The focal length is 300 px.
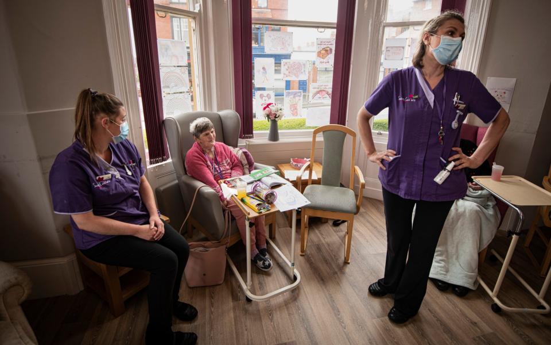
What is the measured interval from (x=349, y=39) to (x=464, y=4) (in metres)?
1.06

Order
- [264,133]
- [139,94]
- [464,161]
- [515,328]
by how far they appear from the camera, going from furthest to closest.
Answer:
[264,133] → [139,94] → [515,328] → [464,161]

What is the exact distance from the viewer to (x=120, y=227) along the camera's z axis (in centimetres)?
153

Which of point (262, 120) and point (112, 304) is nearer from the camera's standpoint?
point (112, 304)

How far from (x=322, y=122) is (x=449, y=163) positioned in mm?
2204

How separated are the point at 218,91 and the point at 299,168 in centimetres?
113

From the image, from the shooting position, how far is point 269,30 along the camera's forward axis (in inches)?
125

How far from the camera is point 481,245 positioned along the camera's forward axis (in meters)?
2.12

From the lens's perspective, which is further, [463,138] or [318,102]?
[318,102]

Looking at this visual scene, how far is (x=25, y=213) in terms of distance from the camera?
6.14 ft

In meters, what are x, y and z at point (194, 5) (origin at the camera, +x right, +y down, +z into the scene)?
(-0.75, -1.55, 2.82)

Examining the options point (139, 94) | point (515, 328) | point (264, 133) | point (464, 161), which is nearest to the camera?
point (464, 161)

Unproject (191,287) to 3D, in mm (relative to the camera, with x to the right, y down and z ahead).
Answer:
(-592, 807, 2131)

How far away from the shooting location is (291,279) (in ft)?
7.18

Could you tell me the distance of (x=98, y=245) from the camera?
1.54 m

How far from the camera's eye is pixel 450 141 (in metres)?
1.52

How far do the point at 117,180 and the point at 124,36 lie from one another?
3.85 feet

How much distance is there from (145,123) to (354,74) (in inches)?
86.3

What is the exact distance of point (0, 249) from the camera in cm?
191

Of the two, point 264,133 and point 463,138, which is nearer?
point 463,138

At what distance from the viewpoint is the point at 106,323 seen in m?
1.82

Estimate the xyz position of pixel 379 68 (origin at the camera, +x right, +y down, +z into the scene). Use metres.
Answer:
(1.11, -1.12, 3.25)

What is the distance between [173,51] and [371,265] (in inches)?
99.2
